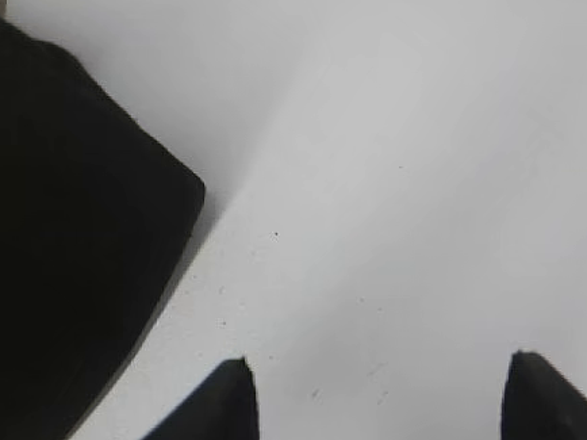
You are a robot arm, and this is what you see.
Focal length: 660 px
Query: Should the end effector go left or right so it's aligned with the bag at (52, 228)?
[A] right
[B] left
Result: B
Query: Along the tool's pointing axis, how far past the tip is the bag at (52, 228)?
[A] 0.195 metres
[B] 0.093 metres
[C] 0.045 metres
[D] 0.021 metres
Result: B
